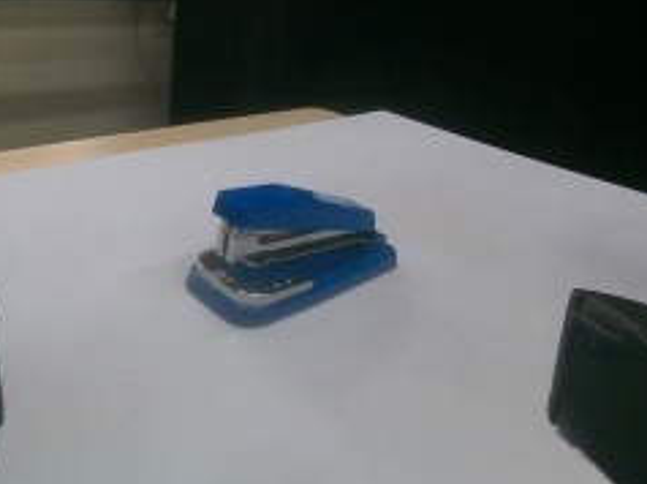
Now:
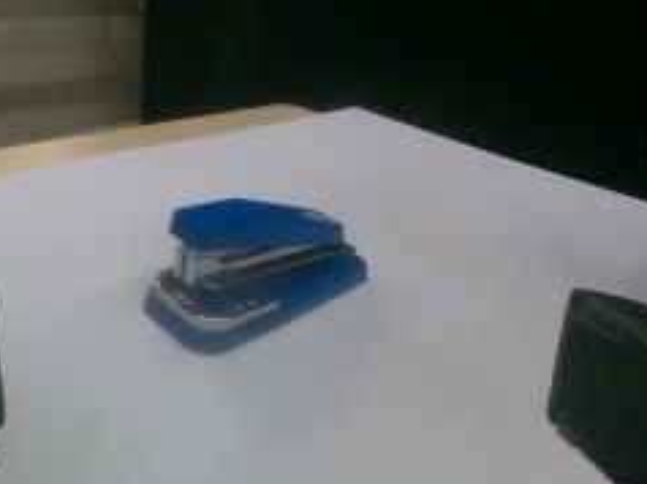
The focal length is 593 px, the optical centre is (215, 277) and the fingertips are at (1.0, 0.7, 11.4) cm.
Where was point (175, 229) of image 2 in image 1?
[218, 209]
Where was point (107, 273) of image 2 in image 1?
[148, 255]
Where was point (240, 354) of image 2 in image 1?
[277, 330]
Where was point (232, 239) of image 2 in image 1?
[271, 220]
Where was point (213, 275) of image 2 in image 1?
[252, 255]
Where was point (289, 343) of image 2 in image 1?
[324, 322]
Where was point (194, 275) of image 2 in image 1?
[235, 254]
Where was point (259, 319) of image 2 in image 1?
[296, 297]
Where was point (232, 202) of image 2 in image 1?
[271, 187]
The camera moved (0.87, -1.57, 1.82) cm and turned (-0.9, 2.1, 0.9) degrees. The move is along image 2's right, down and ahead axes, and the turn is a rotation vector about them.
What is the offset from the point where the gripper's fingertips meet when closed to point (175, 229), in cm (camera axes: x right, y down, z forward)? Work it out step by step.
Match in image 1: (218, 209)
Lens distortion: small
Corrected for the turn = (218, 209) rotated by (0.9, -2.1, -0.9) degrees = (195, 200)
Shift in y = 200 − 229 = -29 px
Pixels from centre = 200 − 277 = -77 px
Depth = (focal length × move down − pixels from centre × move ahead) / shift = (593 × (-1.57) − (-77) × 1.82) / (-29) = (-931.01 − (-140.14)) / (-29) = -790.87 / (-29) = 27.3 cm
Right of the camera = (x − centre x) × depth / focal length = (175 − 215) × 27.3 / 593 = -1.8 cm
Down from the camera = (y − centre y) × depth / focal length = (229 − 277) × 27.3 / 593 = -2.2 cm
From the fingertips = (right, down, depth) − fingertips = (-1.8, -2.2, 27.3) − (1.0, 0.7, 11.4) = (-2.8, -2.9, 15.9) cm
Is that point where the fingertips would close? no
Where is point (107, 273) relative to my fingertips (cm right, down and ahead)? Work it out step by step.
Match in image 1: (148, 255)
Lens distortion: small
Corrected for the turn = (148, 255) rotated by (0.9, -2.1, -0.9) degrees = (125, 247)
Shift in y = 247 − 273 = -26 px
Pixels from centre = 247 − 277 = -30 px
Depth = (focal length × move down − pixels from centre × move ahead) / shift = (593 × (-1.57) − (-30) × 1.82) / (-26) = (-931.01 − (-54.6)) / (-26) = -876.41 / (-26) = 33.7 cm
Right of the camera = (x − centre x) × depth / focal length = (107 − 215) × 33.7 / 593 = -6.1 cm
Down from the camera = (y − centre y) × depth / focal length = (273 − 277) × 33.7 / 593 = -0.2 cm
From the fingertips = (right, down, depth) − fingertips = (-6.1, -0.2, 33.7) − (1.0, 0.7, 11.4) = (-7.1, -0.9, 22.3) cm
Is that point where the fingertips would close? no
